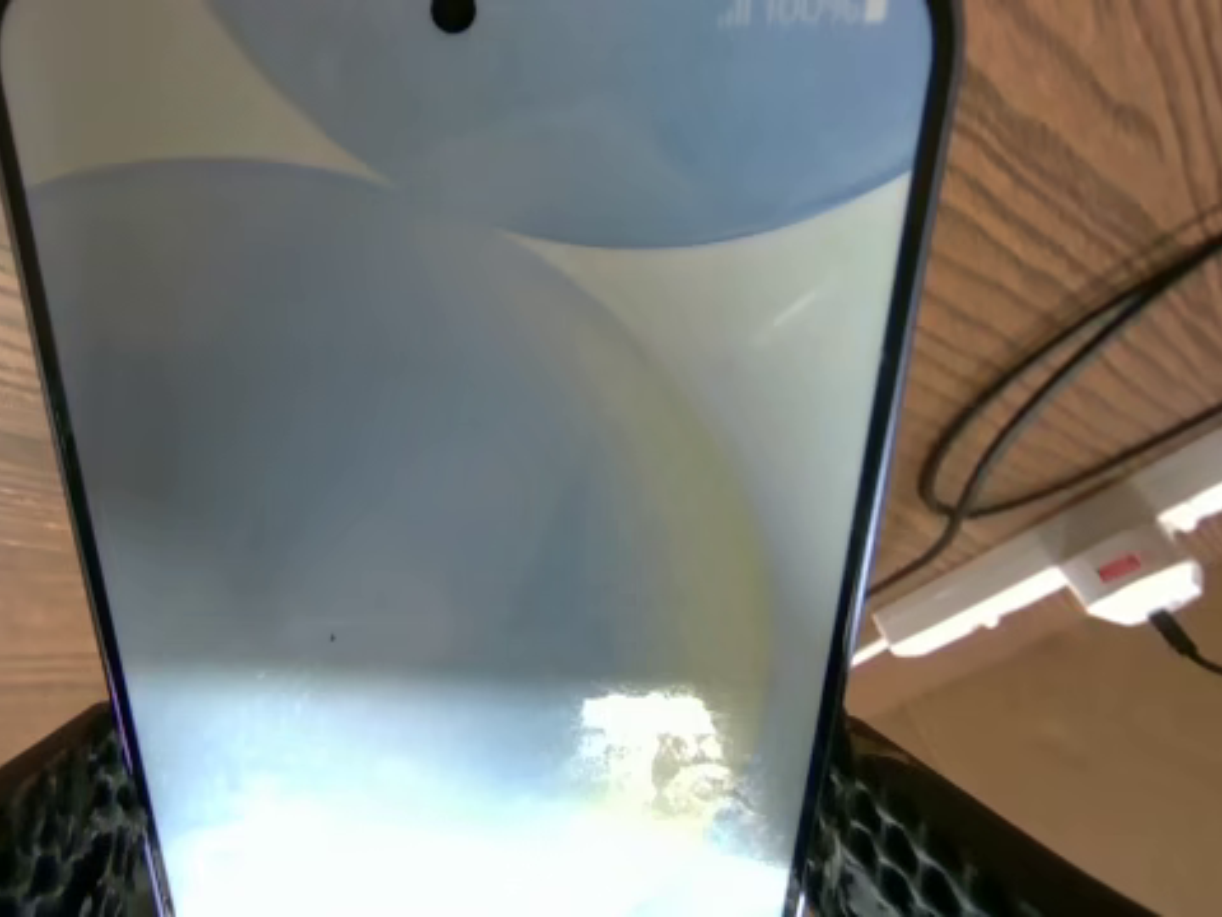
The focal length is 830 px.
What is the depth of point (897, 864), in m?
0.075
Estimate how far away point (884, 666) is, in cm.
64.0
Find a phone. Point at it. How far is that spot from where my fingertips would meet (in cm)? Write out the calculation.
Where the fingertips would meet: pixel (483, 752), depth ≈ 9.5 cm
Phone: pixel (469, 255), depth ≈ 6.7 cm
Ahead = object depth - fingertip depth = 6.7 - 9.5 = -2.8 cm
Right of the fingertips ≈ -0.1 cm
Down from the fingertips ≈ -5.0 cm
Straight-line distance = sqrt(ahead^2 + right^2 + down^2) = sqrt((-2.8)^2 + (-0.1)^2 + (-5.0)^2) = 5.7 cm
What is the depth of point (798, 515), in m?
0.074
